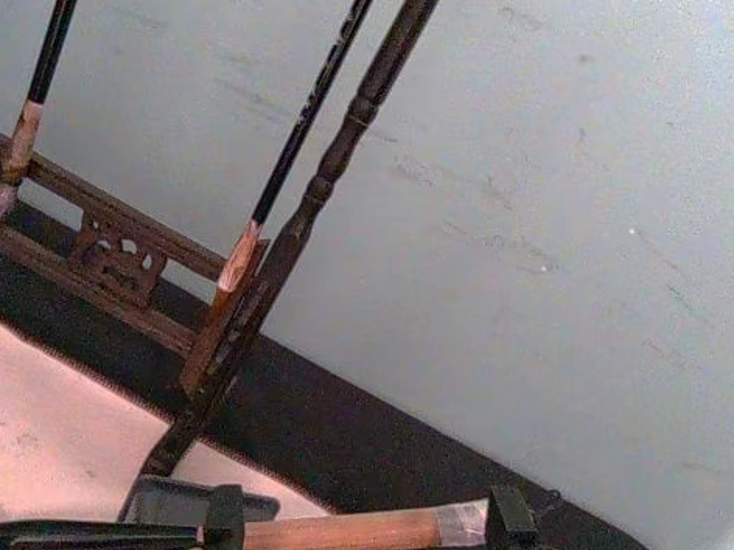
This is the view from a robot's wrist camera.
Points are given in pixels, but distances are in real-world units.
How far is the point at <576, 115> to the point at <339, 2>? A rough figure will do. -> 18 cm
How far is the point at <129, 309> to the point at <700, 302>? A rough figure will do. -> 38 cm
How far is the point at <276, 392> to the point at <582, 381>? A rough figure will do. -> 24 cm
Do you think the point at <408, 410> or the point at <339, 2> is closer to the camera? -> the point at <339, 2>
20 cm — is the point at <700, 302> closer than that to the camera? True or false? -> false
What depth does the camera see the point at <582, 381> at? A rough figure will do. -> 48 cm
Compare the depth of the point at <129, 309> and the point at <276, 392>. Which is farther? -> the point at <276, 392>
